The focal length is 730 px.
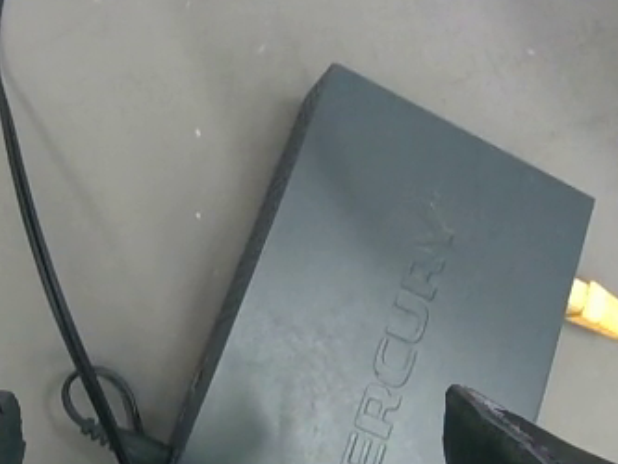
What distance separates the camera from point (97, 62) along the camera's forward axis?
232 millimetres

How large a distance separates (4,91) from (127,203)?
1.98 inches

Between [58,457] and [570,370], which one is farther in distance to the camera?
[570,370]

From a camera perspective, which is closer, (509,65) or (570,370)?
(570,370)

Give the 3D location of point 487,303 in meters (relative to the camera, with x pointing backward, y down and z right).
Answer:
(-0.227, 0.022, 0.054)

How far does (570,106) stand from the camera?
0.291m

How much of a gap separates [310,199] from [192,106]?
55 mm

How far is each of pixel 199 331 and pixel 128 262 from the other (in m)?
0.030

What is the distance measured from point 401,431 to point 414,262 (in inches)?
1.97

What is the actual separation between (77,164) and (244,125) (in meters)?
0.056

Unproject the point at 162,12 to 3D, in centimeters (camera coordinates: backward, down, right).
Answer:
(-24.5, -7.2, -4.9)

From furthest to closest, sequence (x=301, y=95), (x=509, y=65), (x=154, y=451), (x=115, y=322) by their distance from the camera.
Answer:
(x=509, y=65), (x=301, y=95), (x=115, y=322), (x=154, y=451)

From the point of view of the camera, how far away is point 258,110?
24.7 centimetres

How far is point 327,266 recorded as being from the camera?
211mm

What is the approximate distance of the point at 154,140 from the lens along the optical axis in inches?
9.13

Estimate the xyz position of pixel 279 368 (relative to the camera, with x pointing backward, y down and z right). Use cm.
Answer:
(-19.9, 3.8, -0.8)

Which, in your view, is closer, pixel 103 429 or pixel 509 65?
pixel 103 429

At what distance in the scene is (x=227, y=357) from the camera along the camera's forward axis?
0.638ft

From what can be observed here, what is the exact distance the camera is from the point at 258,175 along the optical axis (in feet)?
0.790

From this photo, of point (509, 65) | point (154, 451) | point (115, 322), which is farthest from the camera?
point (509, 65)

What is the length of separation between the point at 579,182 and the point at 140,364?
17.6 centimetres

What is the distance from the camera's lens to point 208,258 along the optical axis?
0.227m

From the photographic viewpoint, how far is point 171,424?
210mm
